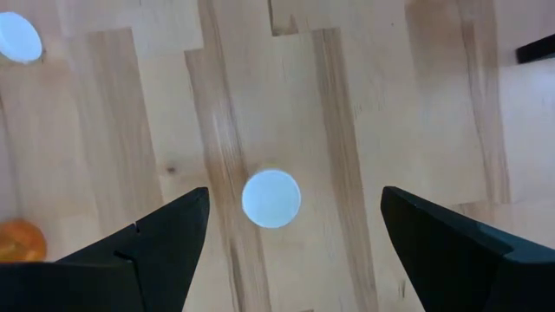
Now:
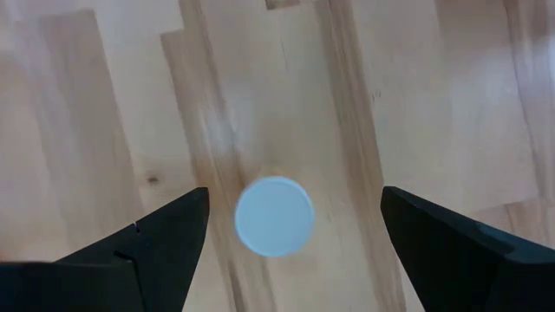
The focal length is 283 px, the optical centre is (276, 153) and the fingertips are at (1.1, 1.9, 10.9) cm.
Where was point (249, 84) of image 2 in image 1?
[254, 95]
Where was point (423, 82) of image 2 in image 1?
[397, 101]
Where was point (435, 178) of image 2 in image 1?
[404, 178]
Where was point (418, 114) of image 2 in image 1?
[392, 126]
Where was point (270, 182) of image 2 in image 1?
[268, 173]
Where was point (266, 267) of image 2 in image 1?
[261, 244]
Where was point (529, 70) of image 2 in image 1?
[482, 96]
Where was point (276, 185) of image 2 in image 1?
[273, 176]
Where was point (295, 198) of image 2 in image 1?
[288, 188]
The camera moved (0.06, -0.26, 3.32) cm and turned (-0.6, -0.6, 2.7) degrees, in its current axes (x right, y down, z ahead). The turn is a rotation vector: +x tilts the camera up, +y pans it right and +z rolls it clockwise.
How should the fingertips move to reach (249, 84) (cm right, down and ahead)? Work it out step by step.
In image 1: (254, 95)
Lens distortion: small
Without the rotation = (254, 95) rotated by (0.6, 0.6, -2.7) degrees = (254, 93)
Parallax in y = 93 - 84 = 9 px, too small to triangulate
Depth by eye: about 14.8 cm
Right of the camera = (x - centre x) * depth / focal length = (249 - 276) * 14.8 / 283 = -1.4 cm
Down from the camera = (y - centre y) * depth / focal length = (84 - 153) * 14.8 / 283 = -3.6 cm
Offset = (right, down, depth) - fingertips = (-1.4, -3.6, 14.8) - (1.1, 1.9, 10.9) = (-2.5, -5.5, 3.9) cm
Between the fingers? no
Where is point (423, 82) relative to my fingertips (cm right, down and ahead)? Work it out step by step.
In image 1: (397, 101)
Lens distortion: small
Without the rotation = (397, 101) rotated by (0.6, 0.6, -2.7) degrees = (398, 92)
Parallax in x = 398 - 423 = -25 px
Pixels from centre = 398 - 276 = 122 px
Depth = (focal length * move right - pixels from centre * move ahead) / parallax = (283 * 0.06 - 122 * 3.32) / (-25) = (16.98 - 405.04) / (-25) = -388.06 / (-25) = 15.5 cm
Right of the camera = (x - centre x) * depth / focal length = (423 - 276) * 15.5 / 283 = 8.1 cm
Down from the camera = (y - centre y) * depth / focal length = (82 - 153) * 15.5 / 283 = -3.9 cm
Offset = (right, down, depth) - fingertips = (8.1, -3.9, 15.5) - (1.1, 1.9, 10.9) = (7.0, -5.8, 4.6) cm
Between the fingers? no
